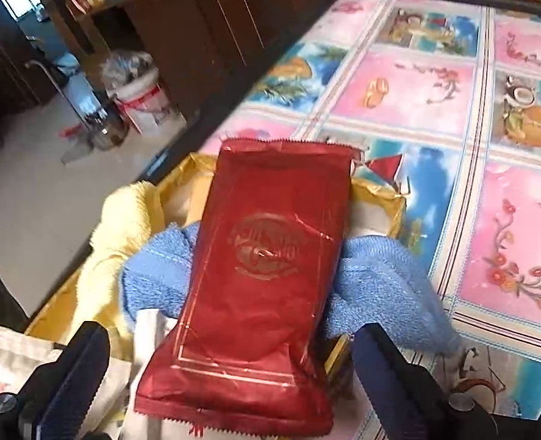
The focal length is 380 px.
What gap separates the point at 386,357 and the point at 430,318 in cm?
8.4

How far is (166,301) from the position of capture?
181 mm

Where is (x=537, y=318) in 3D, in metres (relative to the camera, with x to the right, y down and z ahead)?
(0.156, 0.055, 0.170)

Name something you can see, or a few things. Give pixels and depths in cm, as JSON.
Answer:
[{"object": "red packet", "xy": [262, 281], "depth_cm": 16.2}, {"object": "tray", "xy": [378, 196], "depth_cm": 20.8}, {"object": "blue towel", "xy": [378, 287], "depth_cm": 16.7}]

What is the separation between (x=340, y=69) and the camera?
373 mm

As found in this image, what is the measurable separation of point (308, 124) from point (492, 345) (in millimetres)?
236

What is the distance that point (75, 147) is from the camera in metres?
2.000

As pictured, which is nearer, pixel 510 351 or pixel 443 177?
pixel 510 351

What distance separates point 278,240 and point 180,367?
2.86 inches

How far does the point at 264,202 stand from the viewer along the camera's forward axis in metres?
0.193

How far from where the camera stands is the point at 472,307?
0.189 m

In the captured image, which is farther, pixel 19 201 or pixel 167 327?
pixel 19 201

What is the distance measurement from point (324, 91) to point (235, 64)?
1196 mm

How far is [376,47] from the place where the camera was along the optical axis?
0.385 metres

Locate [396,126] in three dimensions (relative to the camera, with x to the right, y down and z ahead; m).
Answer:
(0.108, -0.079, 0.299)

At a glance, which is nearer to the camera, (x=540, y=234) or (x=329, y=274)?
(x=329, y=274)

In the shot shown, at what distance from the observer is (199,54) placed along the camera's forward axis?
140.6 cm

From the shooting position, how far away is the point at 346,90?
1.145 feet
